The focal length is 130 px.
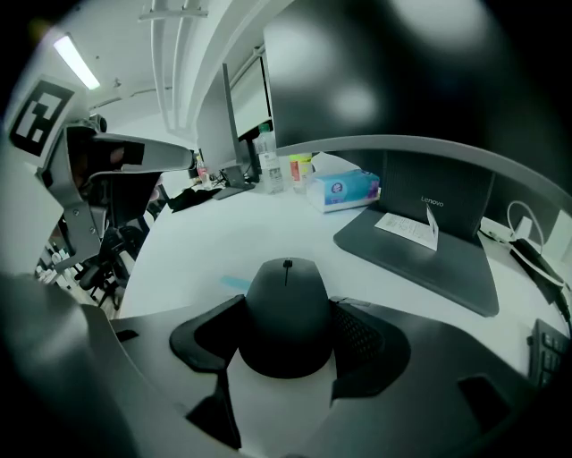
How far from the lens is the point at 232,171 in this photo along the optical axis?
585mm

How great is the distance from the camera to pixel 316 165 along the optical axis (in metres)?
0.29

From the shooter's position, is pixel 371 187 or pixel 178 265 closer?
pixel 178 265

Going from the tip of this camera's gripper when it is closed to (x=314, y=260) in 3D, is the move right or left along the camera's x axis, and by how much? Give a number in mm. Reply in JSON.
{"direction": "right", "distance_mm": 38}

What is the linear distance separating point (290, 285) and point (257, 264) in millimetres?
74

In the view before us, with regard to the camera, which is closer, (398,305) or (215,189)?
(398,305)

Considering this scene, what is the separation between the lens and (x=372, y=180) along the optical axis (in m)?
0.24

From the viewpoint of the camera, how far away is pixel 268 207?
33.6 centimetres

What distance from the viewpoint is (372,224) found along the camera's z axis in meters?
0.18

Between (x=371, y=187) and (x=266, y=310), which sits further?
(x=371, y=187)

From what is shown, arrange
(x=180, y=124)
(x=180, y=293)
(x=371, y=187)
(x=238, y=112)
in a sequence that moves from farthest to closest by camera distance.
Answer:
(x=180, y=124), (x=238, y=112), (x=371, y=187), (x=180, y=293)

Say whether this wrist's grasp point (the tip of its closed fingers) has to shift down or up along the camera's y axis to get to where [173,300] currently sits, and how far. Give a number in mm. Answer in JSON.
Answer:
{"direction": "down", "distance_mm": 31}

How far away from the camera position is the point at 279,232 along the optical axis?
221mm

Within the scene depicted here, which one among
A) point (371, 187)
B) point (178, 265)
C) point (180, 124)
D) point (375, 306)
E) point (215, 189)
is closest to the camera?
point (375, 306)

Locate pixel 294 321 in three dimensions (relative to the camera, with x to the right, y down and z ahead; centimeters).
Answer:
(0.5, 6.1, 7.9)

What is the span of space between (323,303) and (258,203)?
0.33 metres

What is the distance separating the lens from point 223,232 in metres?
0.25

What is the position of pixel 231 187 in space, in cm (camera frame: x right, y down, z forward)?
(-29.2, -22.1, 65.7)

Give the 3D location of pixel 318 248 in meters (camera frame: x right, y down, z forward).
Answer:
(0.041, 0.024, 0.173)

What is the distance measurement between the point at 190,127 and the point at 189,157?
11.252 ft

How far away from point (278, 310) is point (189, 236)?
0.28 metres

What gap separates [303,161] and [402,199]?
0.25 metres

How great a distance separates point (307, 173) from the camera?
1.147 feet

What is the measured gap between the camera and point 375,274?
0.12 meters

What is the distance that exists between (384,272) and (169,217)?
66.5cm

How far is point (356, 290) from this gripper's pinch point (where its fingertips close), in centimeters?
7.1

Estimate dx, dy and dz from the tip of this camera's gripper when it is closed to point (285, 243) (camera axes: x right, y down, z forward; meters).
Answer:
(0.005, -0.033, 0.085)
